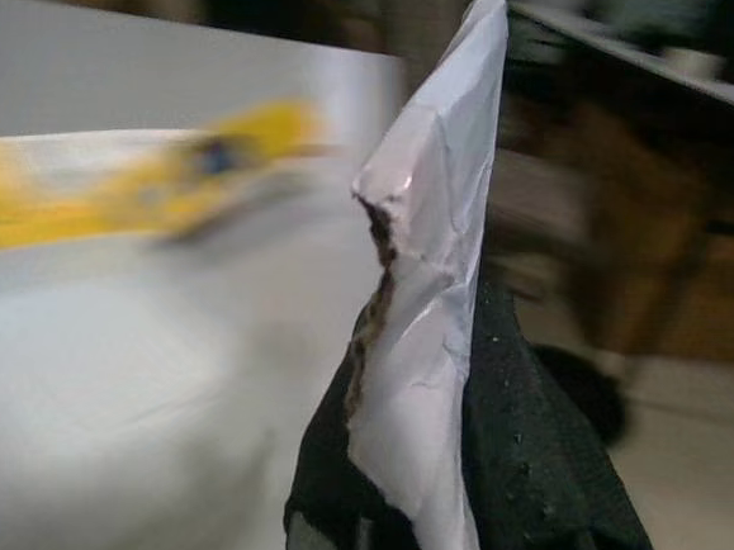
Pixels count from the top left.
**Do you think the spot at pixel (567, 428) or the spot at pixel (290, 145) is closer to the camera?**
The spot at pixel (567, 428).

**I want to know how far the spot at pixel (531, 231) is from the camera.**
About 93.9 centimeters.

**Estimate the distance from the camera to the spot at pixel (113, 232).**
About 23.4 centimeters.

